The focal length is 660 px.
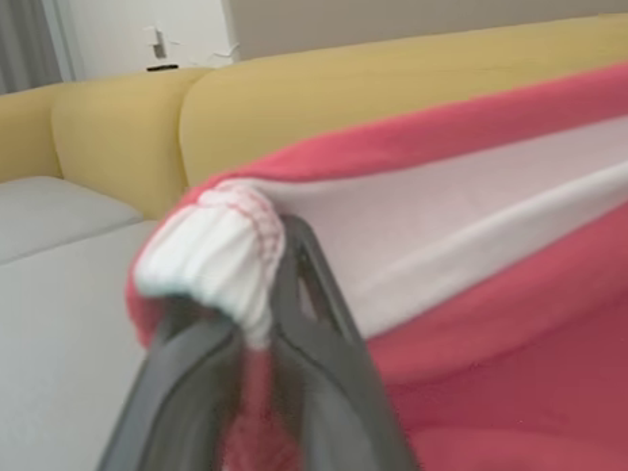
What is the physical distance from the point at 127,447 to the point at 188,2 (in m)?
2.011

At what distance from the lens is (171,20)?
6.764 feet

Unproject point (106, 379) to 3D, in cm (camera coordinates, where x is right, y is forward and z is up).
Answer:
(-25.2, 79.8, -17.5)

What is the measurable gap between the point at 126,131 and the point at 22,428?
111.7 cm

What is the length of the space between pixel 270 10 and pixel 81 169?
0.961m

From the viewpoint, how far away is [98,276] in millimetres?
1147

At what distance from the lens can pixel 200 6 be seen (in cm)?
186.5

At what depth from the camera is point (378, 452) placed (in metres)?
0.066

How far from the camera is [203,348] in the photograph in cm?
7.7

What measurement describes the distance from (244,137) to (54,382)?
629mm

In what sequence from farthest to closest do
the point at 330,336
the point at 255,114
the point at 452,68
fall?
1. the point at 255,114
2. the point at 452,68
3. the point at 330,336

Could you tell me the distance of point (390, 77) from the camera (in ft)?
3.120

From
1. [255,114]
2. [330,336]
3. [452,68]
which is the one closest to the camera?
[330,336]

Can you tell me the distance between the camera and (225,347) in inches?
3.09

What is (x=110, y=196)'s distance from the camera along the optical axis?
2015 mm

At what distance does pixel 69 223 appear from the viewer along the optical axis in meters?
1.600

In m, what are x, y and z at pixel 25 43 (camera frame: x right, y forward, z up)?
(-1.460, 3.174, 0.968)

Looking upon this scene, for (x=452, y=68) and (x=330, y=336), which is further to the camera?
(x=452, y=68)

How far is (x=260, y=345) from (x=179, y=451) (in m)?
0.018

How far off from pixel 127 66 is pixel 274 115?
1.510 meters

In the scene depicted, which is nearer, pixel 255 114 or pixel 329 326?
pixel 329 326

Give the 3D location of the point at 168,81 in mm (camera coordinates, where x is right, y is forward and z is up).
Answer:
(-368, 1635, 389)
